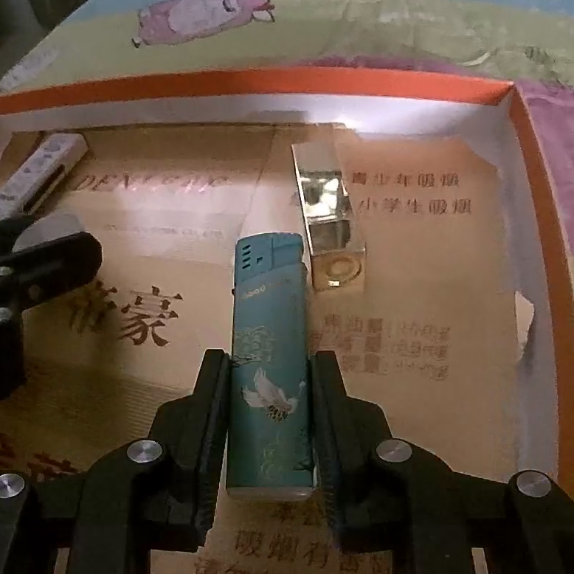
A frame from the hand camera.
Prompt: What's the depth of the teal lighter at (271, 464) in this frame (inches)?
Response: about 4.1 in

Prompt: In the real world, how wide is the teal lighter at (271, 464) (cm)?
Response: about 2.0 cm

